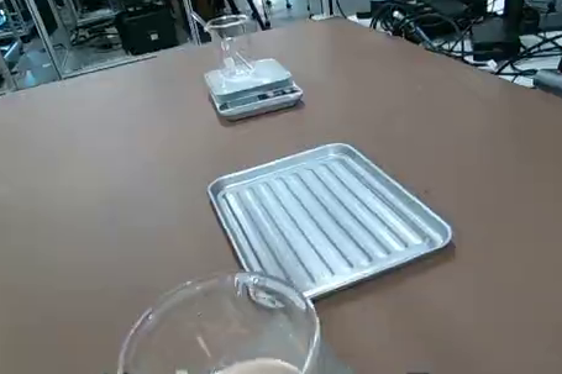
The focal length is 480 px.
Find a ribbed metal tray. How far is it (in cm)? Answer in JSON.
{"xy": [315, 220], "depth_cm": 52.1}
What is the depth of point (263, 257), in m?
0.48
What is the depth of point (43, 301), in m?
0.48
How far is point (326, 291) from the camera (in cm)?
42.0
